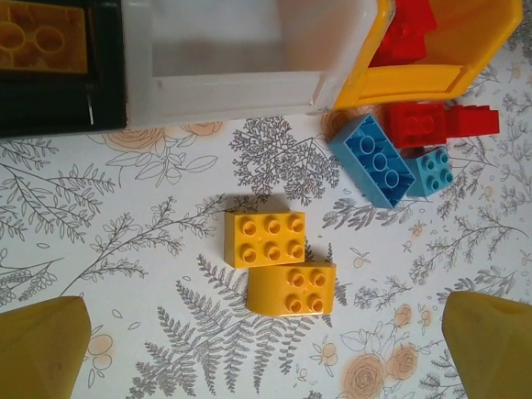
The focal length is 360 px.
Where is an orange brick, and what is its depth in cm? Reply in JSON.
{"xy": [22, 46], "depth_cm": 16.3}
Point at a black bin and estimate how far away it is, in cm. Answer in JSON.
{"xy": [101, 69], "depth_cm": 14.6}
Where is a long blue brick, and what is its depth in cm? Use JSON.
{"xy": [372, 160], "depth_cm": 24.6}
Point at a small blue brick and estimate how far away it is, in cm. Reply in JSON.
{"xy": [430, 170], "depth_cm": 26.9}
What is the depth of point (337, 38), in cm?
19.1
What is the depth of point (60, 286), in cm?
18.9
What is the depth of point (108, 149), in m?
0.199
